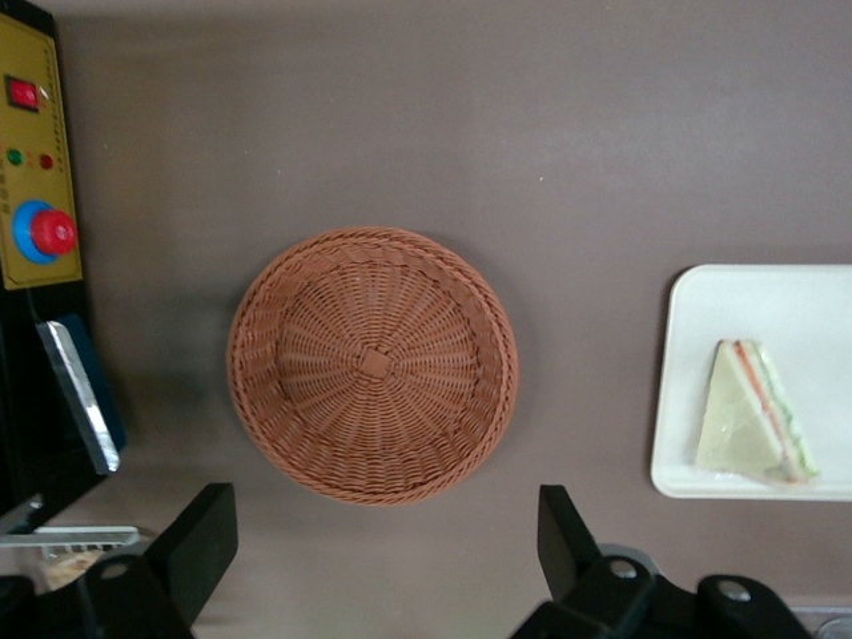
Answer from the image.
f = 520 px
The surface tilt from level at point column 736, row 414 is 7°.
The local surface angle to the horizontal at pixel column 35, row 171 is 88°.
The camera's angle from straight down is 13°.
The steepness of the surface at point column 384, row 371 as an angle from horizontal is 2°.
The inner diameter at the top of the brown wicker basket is 27.5 centimetres.
